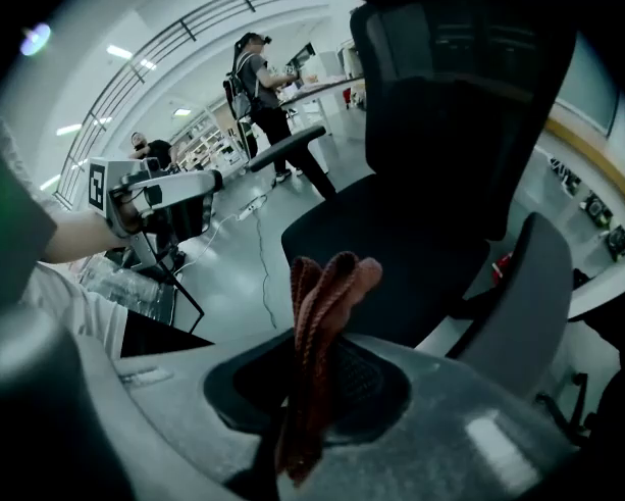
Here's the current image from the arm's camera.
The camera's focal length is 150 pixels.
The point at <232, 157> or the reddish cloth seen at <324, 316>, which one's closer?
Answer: reddish cloth seen at <324, 316>
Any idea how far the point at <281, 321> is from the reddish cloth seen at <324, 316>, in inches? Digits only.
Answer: 34.9
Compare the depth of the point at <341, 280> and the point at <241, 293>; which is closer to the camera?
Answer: point at <341, 280>
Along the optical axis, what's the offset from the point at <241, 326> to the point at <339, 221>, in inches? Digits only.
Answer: -18.4
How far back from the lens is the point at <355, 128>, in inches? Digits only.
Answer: 78.1
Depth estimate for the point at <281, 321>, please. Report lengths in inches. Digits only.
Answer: 33.9
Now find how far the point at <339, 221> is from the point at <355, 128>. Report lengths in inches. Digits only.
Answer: 95.4
